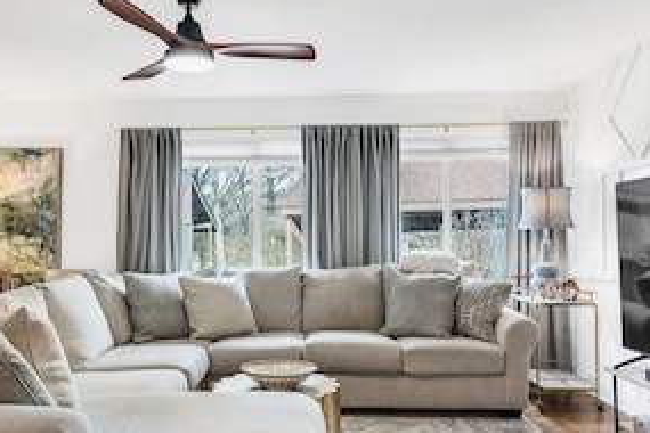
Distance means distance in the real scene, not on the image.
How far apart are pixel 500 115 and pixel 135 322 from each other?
3.33 metres

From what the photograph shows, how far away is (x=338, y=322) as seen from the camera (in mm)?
4686

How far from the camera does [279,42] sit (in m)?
3.85

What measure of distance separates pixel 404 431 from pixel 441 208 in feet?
7.25

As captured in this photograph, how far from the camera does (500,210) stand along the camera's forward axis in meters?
5.40

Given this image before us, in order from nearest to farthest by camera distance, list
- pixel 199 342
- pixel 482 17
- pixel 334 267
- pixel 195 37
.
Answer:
pixel 195 37 → pixel 482 17 → pixel 199 342 → pixel 334 267

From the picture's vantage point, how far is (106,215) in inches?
208

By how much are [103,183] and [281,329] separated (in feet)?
6.56

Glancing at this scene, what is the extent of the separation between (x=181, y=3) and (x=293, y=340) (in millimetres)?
2286

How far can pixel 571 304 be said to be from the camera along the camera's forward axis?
4.36 meters

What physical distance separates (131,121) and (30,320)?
11.2ft

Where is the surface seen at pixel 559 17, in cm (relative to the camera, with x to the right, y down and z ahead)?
(128, -109, 364)

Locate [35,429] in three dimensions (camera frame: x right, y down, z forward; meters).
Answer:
(-0.80, 0.59, 1.68)

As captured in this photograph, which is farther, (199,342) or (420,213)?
(420,213)

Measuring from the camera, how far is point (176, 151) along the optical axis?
5.27 metres

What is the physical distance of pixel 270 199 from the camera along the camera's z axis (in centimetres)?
545

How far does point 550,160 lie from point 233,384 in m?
3.34

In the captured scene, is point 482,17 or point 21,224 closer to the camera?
point 482,17

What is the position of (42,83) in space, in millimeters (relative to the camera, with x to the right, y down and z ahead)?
(-2137, -993, 4704)

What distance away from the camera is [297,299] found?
4.78 meters

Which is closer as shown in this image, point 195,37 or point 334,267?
point 195,37

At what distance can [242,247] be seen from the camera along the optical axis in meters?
5.42

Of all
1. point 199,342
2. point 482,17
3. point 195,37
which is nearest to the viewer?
point 195,37
